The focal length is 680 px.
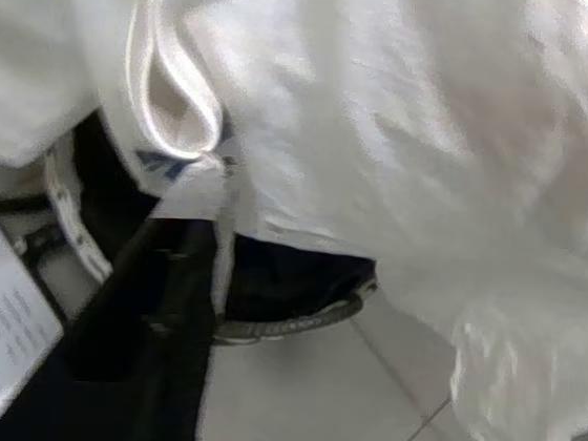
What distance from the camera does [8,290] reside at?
671mm

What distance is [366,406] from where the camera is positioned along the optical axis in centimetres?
86.9

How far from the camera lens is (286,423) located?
32.61 inches

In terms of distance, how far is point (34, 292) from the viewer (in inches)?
26.84

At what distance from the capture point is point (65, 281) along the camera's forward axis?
731 millimetres
